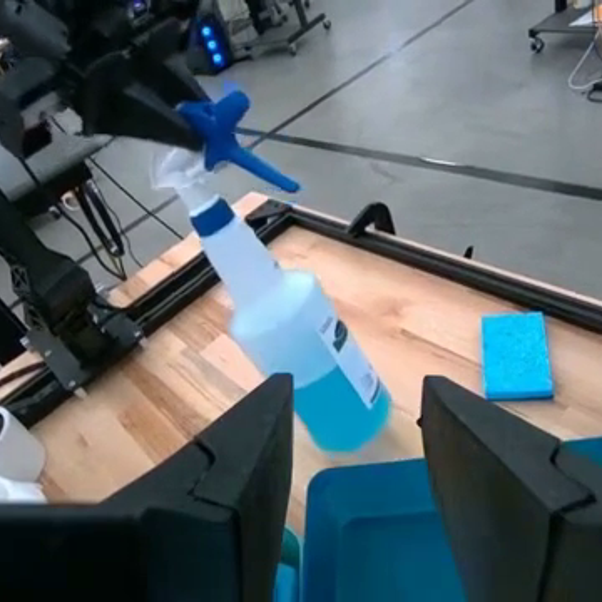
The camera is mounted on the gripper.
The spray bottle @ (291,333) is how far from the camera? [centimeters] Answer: 42.4
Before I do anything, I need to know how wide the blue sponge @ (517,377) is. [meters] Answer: 0.061
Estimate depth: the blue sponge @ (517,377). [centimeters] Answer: 53.1
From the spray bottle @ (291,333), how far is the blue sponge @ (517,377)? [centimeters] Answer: 24.7
